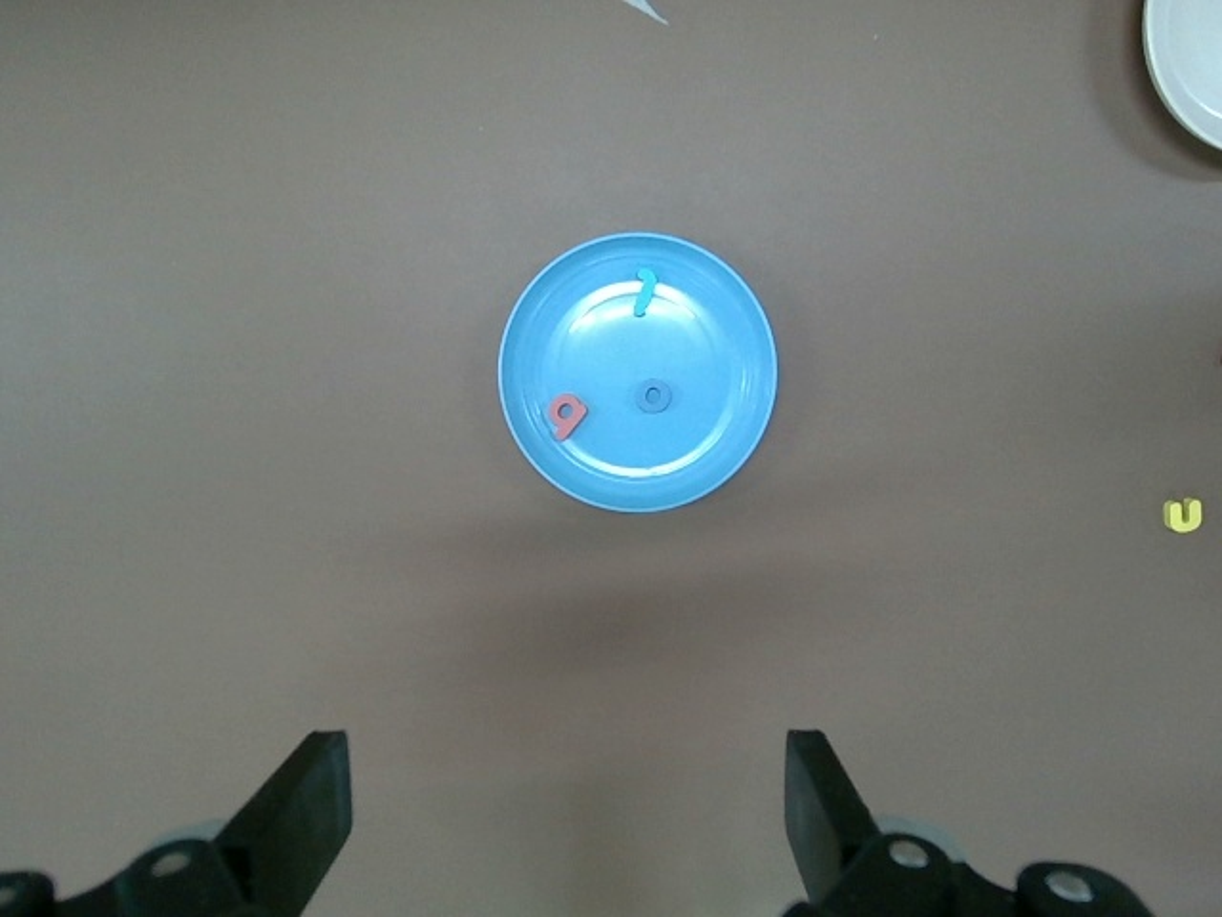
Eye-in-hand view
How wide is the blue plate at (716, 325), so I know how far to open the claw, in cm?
I'd put it at 19.8 centimetres.
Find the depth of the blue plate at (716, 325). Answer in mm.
Roughly 533 millimetres.
